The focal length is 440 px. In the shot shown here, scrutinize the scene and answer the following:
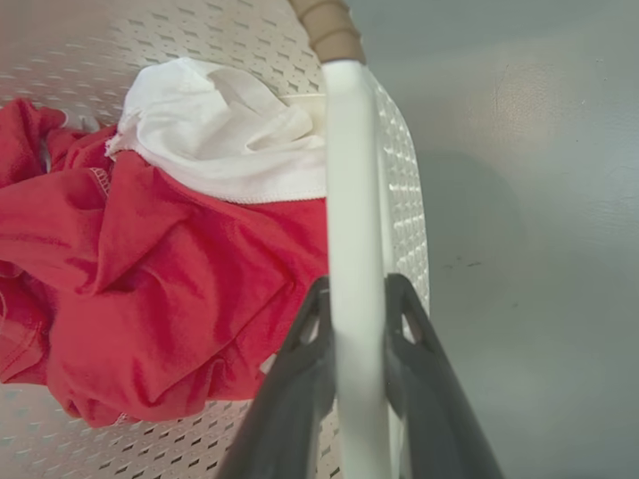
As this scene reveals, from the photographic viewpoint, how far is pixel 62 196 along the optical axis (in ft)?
0.65

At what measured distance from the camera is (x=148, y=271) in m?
0.20

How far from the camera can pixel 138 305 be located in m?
0.19

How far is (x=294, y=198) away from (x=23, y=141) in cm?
13.7

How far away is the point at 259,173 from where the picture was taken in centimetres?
18.9

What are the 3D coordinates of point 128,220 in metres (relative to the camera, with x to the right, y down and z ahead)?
(-0.077, -0.007, 0.191)

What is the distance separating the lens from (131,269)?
0.20 m

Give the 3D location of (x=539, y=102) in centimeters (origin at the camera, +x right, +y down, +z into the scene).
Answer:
(15.6, -9.8, 30.4)

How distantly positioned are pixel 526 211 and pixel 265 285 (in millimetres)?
218

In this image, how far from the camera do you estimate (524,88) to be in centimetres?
30.7

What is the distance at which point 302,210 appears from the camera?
0.654 ft

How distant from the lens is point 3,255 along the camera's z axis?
0.660 ft

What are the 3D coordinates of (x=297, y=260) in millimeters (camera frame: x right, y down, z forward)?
(-10, 10, 203)

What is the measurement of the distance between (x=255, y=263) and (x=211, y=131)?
0.06 meters

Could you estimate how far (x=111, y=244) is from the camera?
188 millimetres
